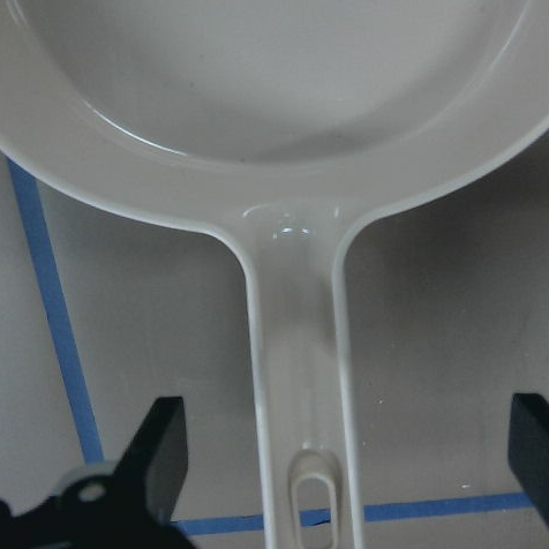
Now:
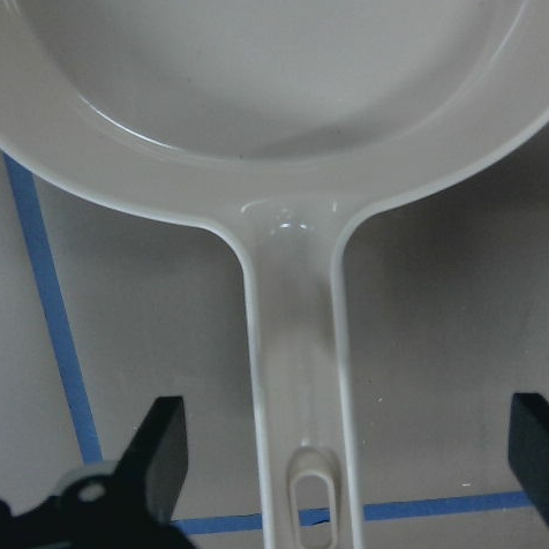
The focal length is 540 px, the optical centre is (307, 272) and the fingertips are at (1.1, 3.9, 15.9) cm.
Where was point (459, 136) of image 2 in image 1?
[462, 144]
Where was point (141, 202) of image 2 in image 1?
[143, 207]
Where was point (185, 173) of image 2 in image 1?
[188, 178]
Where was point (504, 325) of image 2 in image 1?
[503, 331]
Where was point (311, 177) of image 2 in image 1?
[314, 181]
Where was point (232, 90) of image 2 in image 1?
[235, 95]
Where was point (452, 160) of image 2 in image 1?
[455, 169]
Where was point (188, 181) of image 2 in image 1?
[192, 187]
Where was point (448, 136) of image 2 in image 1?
[450, 143]
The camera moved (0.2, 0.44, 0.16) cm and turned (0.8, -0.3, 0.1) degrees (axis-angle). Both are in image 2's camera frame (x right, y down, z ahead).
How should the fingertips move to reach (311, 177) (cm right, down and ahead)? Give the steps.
Same point in image 1: (314, 181)
Lens distortion: small
Corrected for the turn = (314, 181) rotated by (-0.8, 0.3, -0.1) degrees = (317, 189)
Shift in y = 189 - 177 = 12 px
Pixels from centre = 189 - 272 = -83 px
Depth = (focal length * move down - pixels from centre * move ahead) / shift = (540 * 0.44 - (-83) * 0.16) / 12 = (237.6 - (-13.28)) / 12 = 250.88 / 12 = 20.9 cm
Right of the camera = (x - centre x) * depth / focal length = (311 - 307) * 20.9 / 540 = 0.2 cm
Down from the camera = (y - centre y) * depth / focal length = (177 - 272) * 20.9 / 540 = -3.7 cm
From the fingertips = (right, down, depth) - fingertips = (0.2, -3.7, 20.9) - (1.1, 3.9, 15.9) = (-0.9, -7.6, 5.0) cm
Would closing now pinch that exact spot? no
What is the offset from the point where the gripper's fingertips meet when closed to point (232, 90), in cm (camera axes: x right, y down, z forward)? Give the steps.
Same point in image 1: (235, 95)
Lens distortion: small, but there's too little parallax to triangulate reliably
Depth: about 20.8 cm
Right of the camera = (x - centre x) * depth / focal length = (232 - 307) * 20.8 / 540 = -2.9 cm
Down from the camera = (y - centre y) * depth / focal length = (90 - 272) * 20.8 / 540 = -7.0 cm
From the fingertips = (right, down, depth) - fingertips = (-2.9, -7.0, 20.8) - (1.1, 3.9, 15.9) = (-4.0, -10.9, 4.9) cm
Would closing now pinch that exact spot? no
